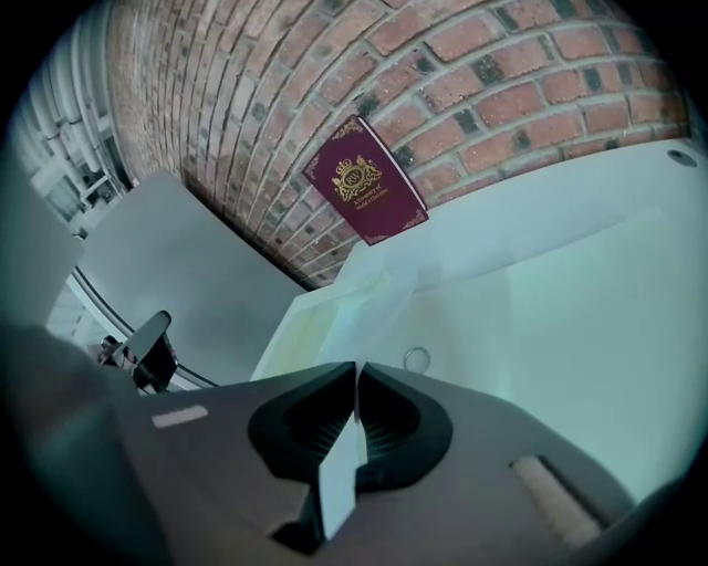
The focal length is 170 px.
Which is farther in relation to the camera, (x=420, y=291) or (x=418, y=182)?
(x=418, y=182)

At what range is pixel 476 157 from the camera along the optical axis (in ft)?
0.660

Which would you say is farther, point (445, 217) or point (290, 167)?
point (290, 167)

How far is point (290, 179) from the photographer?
36.7 centimetres

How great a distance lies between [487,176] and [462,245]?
0.506 feet

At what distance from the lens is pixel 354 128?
20.1 centimetres

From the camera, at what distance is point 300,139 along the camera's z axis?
0.905 ft

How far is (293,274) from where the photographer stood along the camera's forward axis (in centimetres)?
79.1

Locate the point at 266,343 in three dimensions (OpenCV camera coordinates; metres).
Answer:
(-0.333, 0.233, 0.550)

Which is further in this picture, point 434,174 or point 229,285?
point 229,285

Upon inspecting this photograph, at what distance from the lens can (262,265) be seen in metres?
0.596

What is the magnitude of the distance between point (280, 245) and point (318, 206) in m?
0.302

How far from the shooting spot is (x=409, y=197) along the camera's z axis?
10.39 inches

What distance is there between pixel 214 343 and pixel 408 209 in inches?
26.21

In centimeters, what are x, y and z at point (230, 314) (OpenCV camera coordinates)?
(-43.0, 11.7, 48.6)

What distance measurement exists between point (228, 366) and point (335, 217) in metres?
0.588

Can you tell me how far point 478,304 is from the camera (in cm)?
13.7

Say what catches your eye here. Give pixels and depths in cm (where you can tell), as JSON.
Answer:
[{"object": "thin sheet", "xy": [377, 290]}, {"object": "folder", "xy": [365, 182], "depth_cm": 27.0}]
